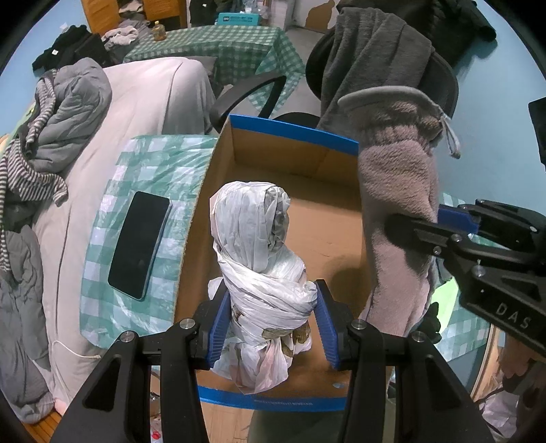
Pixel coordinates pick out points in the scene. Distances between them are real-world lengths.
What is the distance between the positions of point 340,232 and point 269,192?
24.0cm

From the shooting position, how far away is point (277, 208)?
3.76 inches

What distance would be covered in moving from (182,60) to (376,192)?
1181 mm

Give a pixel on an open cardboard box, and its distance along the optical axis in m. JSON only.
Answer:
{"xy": [327, 211], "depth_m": 0.313}

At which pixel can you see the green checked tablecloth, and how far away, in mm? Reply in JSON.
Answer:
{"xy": [153, 170], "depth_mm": 303}

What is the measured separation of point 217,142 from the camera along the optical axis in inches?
8.06

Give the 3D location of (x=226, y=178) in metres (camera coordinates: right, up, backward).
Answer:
(-0.063, 0.071, -0.277)

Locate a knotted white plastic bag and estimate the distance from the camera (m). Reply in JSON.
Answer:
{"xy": [259, 252], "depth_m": 0.096}

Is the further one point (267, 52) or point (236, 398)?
point (267, 52)

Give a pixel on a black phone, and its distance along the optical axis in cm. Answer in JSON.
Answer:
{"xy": [140, 238], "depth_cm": 26.9}

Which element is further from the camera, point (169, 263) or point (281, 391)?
point (169, 263)

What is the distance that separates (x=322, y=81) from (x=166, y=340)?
2.255 ft

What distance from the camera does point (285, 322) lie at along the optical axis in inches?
3.82

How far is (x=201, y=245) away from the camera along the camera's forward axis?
221mm

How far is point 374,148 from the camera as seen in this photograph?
100 mm

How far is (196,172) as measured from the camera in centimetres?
30.9

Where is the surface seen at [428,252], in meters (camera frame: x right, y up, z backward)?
(0.086, -0.013, -0.091)

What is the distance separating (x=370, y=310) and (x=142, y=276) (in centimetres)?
28.8

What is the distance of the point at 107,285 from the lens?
24.5 cm

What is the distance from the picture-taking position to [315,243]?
0.986ft

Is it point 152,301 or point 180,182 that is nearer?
point 152,301
